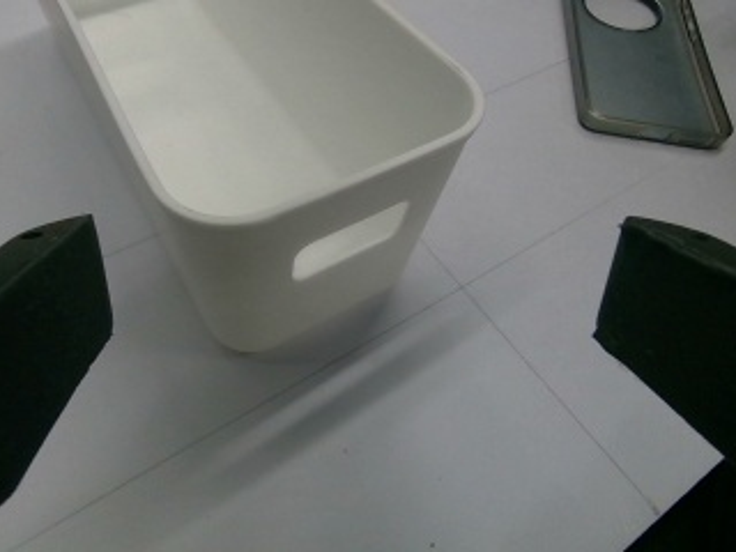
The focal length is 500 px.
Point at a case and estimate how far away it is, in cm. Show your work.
Pixel: (645, 70)
Edges: (571, 74), (714, 74)
Apparent size = 714 - 571 = 143 px
Real size ≈ 9.2 cm
Depth = focal length × real size / apparent size = 500 × 9.2 / 143 = 32.2 cm
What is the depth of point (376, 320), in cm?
20.8
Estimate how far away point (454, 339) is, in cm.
20.6
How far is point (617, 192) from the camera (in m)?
0.255
